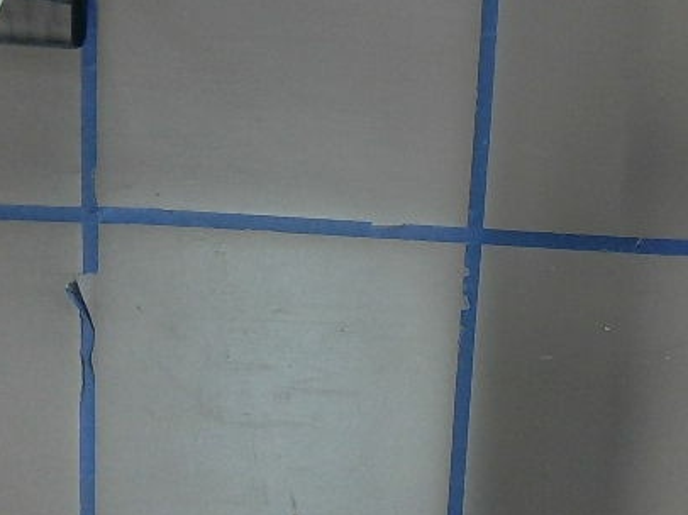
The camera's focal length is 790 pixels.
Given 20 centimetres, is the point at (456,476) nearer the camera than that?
no
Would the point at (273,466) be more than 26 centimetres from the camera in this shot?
yes
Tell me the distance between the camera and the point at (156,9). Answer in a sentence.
The point at (156,9) sits about 49.1 centimetres away.
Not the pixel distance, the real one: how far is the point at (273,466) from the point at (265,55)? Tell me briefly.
Roughly 25.9 centimetres in a straight line.
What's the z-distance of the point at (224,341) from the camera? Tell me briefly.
Around 50.7 centimetres.
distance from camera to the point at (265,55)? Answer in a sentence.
That's 48.6 centimetres.
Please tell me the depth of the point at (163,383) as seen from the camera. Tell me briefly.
Depth: 51.5 centimetres.
